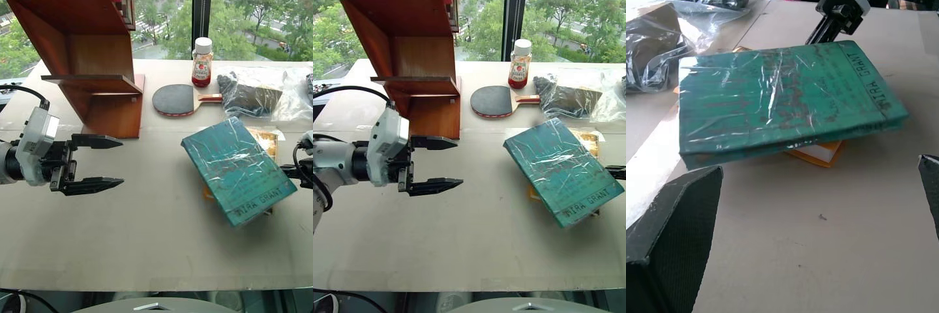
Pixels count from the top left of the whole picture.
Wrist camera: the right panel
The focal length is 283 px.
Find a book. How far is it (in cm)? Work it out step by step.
Location: (779, 98)
Opposite edges: (679, 115), (881, 77)
Size in the image = √((881 - 679)² + (115 - 77)²) = 206 px
True size ≈ 22.3 cm
Depth = focal length · true size / size in the image = 283 · 22.3 / 206 = 30.6 cm
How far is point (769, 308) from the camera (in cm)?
21.1
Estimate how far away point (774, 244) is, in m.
0.247
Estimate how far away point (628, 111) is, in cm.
39.7
